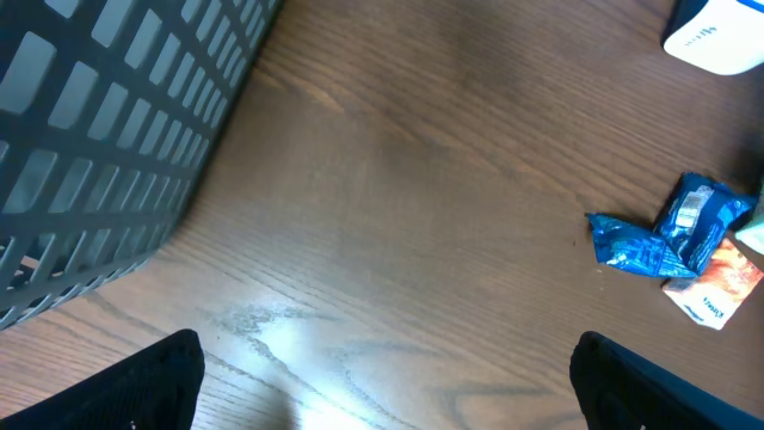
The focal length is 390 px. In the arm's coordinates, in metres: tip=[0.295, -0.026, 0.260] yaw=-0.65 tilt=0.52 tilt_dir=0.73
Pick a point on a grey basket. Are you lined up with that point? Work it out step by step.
Grey basket: pixel (123, 69)
Where the gripper would land: (351, 265)
Offset right in the image ≈ -0.111 m
Offset up in the image ≈ 0.103 m
Image right, in the arm's axes = (cos(yaw), sin(yaw)) = (cos(-0.65), sin(-0.65)) = (0.796, -0.605)
Image up, in the arm's axes = (-sin(yaw), cos(yaw)) = (0.605, 0.796)
Move = offset right · image right + offset up · image up = -0.111 · (0.796, -0.605) + 0.103 · (0.605, 0.796) = (-0.026, 0.149) m
Target = tip + move = (0.295, -0.026) + (-0.026, 0.149) = (0.269, 0.123) m
Length of the move = √((-0.026)² + 0.149²) = 0.151 m
Lined up (within 0.02 m)? 0.151 ≥ 0.02, so no
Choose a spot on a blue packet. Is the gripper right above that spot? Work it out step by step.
Blue packet: pixel (707, 207)
Where the gripper would land: (351, 265)
Offset right in the image ≈ 0.328 m
Offset up in the image ≈ 0.058 m
Image right, in the arm's axes = (cos(yaw), sin(yaw)) = (cos(-0.65), sin(-0.65)) = (0.796, -0.605)
Image up, in the arm's axes = (-sin(yaw), cos(yaw)) = (0.605, 0.796)
Move = offset right · image right + offset up · image up = 0.328 · (0.796, -0.605) + 0.058 · (0.605, 0.796) = (0.296, -0.152) m
Target = tip + move = (0.295, -0.026) + (0.296, -0.152) = (0.591, -0.178) m
Length of the move = √(0.296² + (-0.152)²) = 0.333 m
Lined up (within 0.02 m)? 0.333 ≥ 0.02, so no
